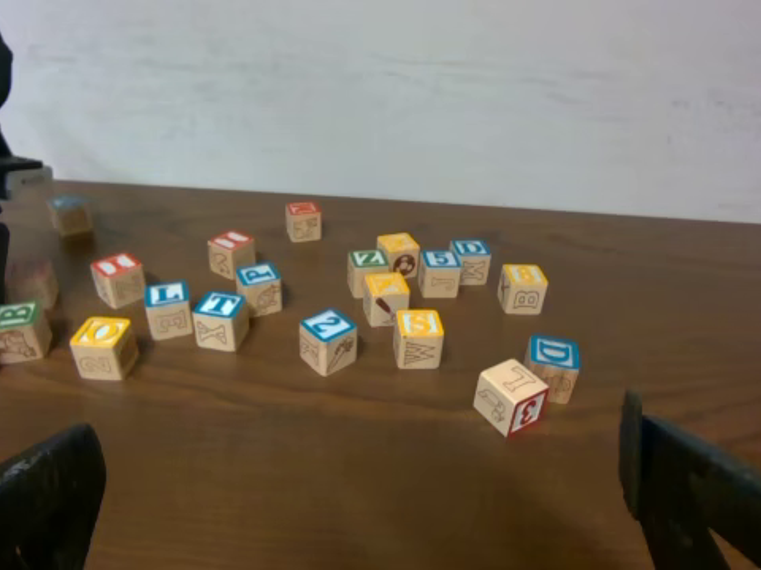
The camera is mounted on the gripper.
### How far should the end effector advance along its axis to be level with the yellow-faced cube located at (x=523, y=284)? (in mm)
297

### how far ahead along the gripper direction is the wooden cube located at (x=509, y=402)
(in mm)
173

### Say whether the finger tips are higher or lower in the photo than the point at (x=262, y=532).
higher

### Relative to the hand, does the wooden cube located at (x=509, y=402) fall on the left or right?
right

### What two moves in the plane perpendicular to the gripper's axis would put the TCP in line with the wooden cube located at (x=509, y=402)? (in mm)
87 to the right, then 118 down

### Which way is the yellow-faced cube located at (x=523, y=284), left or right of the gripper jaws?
right

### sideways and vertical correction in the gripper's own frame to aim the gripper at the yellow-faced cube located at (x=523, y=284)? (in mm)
128 to the right, then 98 down

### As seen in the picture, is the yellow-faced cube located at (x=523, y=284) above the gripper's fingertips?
yes

